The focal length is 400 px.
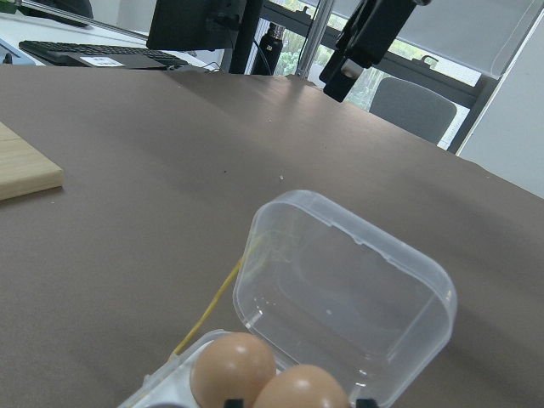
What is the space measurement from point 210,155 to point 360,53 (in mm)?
250

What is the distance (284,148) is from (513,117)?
6.169 ft

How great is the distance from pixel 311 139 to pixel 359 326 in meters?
0.559

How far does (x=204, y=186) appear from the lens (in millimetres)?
449

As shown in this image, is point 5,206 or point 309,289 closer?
point 309,289

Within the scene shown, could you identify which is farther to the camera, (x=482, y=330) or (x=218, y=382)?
(x=482, y=330)

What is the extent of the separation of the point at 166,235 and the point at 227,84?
0.604 m

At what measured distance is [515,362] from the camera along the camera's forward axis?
363 mm

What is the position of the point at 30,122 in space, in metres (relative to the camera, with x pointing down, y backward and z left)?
(-0.093, -0.437, 0.269)

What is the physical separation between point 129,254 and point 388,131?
86.2cm

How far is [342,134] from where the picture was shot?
0.848 m

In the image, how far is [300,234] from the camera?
0.648ft

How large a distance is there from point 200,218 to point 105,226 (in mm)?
90

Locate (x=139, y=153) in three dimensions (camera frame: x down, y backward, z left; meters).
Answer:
(-0.062, -0.465, 0.156)

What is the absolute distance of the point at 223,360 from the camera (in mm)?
186

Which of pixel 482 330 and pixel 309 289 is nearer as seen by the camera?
pixel 309 289

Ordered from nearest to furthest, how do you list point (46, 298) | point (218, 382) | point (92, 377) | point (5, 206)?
point (218, 382)
point (92, 377)
point (46, 298)
point (5, 206)

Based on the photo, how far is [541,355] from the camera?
38.7 centimetres

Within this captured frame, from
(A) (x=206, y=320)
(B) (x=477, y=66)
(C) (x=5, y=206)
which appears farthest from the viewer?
(B) (x=477, y=66)

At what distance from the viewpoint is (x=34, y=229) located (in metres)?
0.301

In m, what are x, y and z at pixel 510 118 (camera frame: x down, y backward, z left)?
(-0.455, -2.042, -1.232)

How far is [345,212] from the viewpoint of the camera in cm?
18.6

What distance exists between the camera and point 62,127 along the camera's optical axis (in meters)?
0.453
